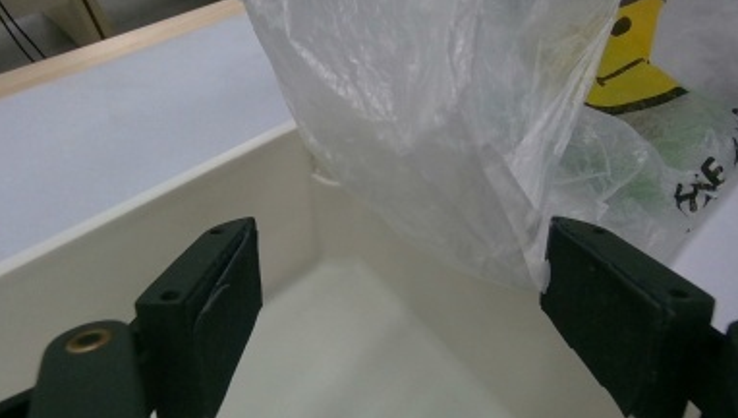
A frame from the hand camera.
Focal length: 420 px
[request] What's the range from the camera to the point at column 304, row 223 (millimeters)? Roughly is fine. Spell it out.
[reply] One hundred eighty-five millimetres.
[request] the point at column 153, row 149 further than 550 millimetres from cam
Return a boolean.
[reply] False
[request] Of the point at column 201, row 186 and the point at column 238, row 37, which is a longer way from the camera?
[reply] The point at column 238, row 37.
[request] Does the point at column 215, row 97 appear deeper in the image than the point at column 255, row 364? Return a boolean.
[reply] True
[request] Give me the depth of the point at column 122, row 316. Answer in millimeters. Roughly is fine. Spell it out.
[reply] One hundred forty-two millimetres.
